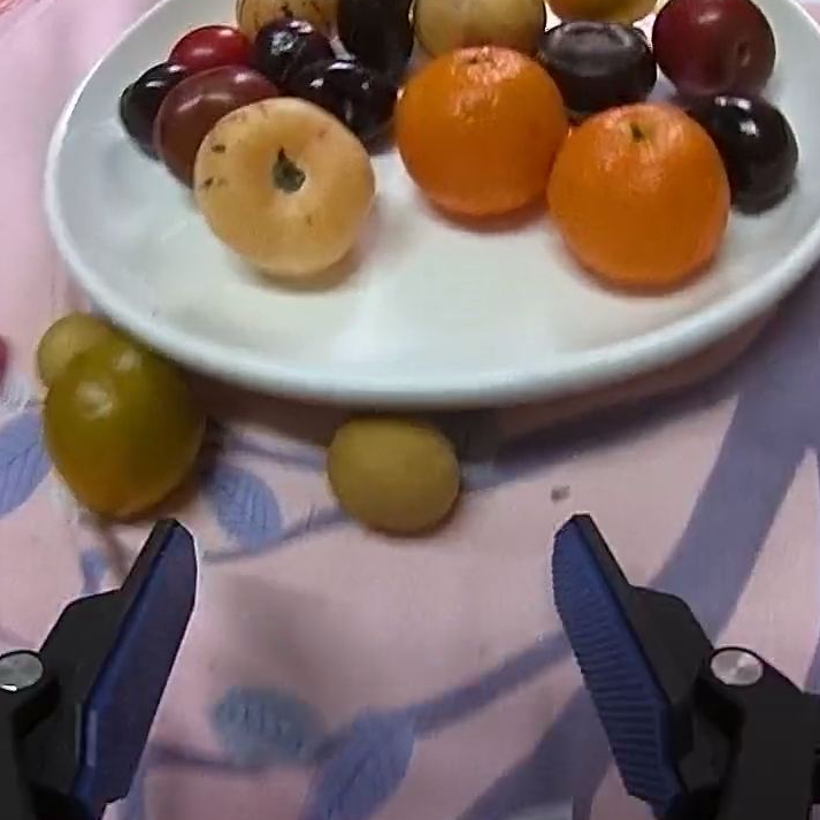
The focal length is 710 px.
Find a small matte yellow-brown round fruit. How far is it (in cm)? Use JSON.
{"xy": [397, 480], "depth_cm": 13.7}
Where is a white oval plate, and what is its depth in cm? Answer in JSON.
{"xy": [442, 313], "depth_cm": 17.5}
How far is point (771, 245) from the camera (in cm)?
15.1
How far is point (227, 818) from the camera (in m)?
0.117
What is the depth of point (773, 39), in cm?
18.1
